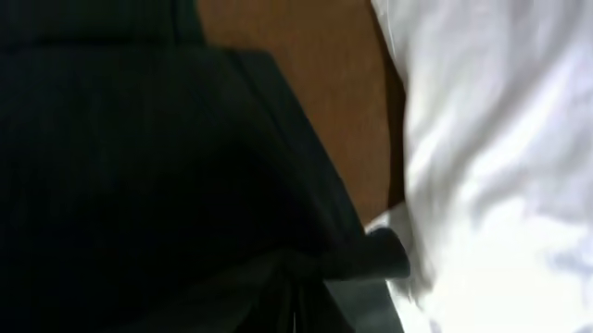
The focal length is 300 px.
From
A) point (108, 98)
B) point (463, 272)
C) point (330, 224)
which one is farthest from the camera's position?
point (108, 98)

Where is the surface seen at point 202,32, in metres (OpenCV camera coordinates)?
(-0.068, -0.100, 0.224)

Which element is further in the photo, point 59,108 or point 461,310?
point 59,108

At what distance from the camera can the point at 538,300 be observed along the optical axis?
169 mm

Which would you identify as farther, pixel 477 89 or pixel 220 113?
pixel 220 113

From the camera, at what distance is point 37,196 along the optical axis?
0.781ft

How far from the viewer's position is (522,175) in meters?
0.174

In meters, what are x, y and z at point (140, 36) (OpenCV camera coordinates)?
(-0.121, -0.102, 0.235)

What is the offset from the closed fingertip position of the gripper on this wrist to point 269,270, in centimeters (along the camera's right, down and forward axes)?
(-1.7, 4.0, 11.9)

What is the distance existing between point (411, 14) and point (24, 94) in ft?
0.992

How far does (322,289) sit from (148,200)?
19.8 cm

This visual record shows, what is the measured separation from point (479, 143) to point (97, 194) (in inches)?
10.76

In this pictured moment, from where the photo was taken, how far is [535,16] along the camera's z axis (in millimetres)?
175

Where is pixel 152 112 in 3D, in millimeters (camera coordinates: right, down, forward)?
(-109, -41, 230)

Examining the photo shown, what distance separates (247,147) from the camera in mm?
218

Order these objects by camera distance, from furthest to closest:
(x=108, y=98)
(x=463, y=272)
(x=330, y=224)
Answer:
(x=108, y=98)
(x=330, y=224)
(x=463, y=272)

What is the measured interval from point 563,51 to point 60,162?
0.353 m

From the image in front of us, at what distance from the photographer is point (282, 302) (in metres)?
0.066

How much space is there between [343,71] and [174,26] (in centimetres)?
13.4

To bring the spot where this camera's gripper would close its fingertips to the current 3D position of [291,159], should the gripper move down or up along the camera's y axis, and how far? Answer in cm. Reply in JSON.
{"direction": "up", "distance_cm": 3.9}

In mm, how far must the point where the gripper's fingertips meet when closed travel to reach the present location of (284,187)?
120

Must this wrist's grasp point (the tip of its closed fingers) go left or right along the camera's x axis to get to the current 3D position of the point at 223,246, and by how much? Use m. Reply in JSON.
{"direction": "left", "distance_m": 0.051}

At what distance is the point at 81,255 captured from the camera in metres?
0.233

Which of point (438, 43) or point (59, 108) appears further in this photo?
point (59, 108)

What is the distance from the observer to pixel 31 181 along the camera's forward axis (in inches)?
9.42

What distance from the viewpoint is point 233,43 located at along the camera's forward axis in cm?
21.9

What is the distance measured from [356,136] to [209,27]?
13.5 cm
